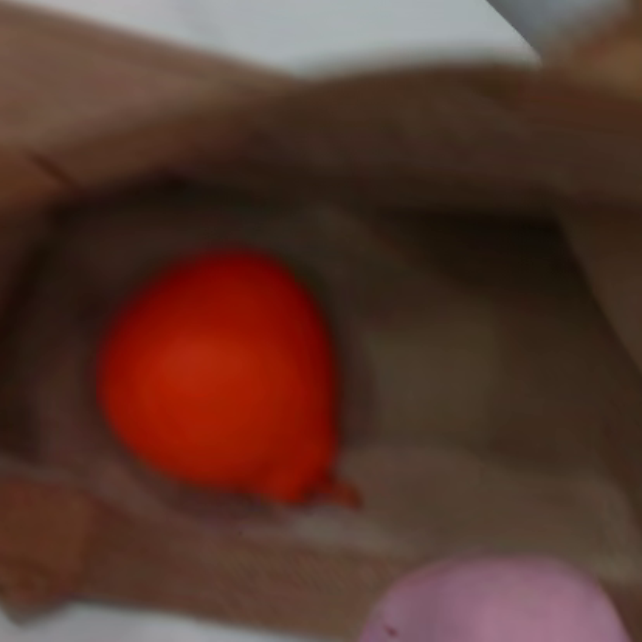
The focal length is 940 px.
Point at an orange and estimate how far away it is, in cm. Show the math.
Position in the image: (220, 371)
Edge pixels: (217, 251), (217, 487)
Size in the image = 487 - 251 = 236 px
True size: about 8.6 cm
Depth = focal length * true size / size in the image = 940 * 8.6 / 236 = 34.3 cm
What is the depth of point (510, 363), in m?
0.369
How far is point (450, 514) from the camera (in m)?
0.338
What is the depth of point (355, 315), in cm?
37.9
